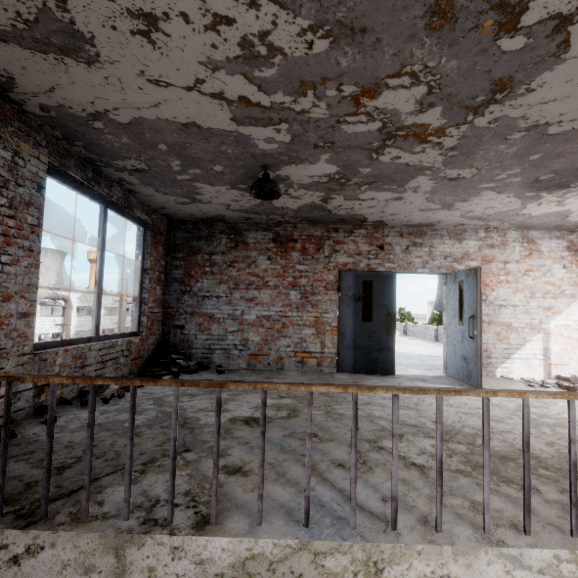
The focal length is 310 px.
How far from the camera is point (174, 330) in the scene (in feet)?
22.3

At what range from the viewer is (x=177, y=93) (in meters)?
2.91

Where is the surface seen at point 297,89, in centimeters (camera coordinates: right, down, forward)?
(8, -175, 279)

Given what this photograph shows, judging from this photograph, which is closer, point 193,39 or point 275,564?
point 275,564

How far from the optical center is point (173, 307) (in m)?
6.84

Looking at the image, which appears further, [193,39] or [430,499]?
[193,39]

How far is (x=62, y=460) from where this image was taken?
253cm

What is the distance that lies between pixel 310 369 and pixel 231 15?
5819 mm

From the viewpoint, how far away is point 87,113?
3.27m

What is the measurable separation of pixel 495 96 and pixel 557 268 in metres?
5.76

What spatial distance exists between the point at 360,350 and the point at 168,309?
422 cm

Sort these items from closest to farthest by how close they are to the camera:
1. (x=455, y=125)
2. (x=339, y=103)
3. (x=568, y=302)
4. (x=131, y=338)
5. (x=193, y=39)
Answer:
(x=193, y=39), (x=339, y=103), (x=455, y=125), (x=131, y=338), (x=568, y=302)

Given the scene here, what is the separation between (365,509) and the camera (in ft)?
6.46

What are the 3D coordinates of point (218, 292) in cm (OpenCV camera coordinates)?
(-153, 9, 684)

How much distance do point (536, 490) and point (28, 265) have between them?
5.08 metres

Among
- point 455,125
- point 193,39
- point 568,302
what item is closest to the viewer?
point 193,39

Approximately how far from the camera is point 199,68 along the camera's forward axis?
2.61 meters

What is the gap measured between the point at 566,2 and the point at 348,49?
4.39 ft

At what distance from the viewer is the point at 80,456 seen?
2598 mm

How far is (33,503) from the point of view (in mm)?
1964

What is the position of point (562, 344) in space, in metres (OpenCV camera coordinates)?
(5.86, 1.20, 6.57)

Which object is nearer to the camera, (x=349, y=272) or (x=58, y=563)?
(x=58, y=563)

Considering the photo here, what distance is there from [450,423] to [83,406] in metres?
4.37
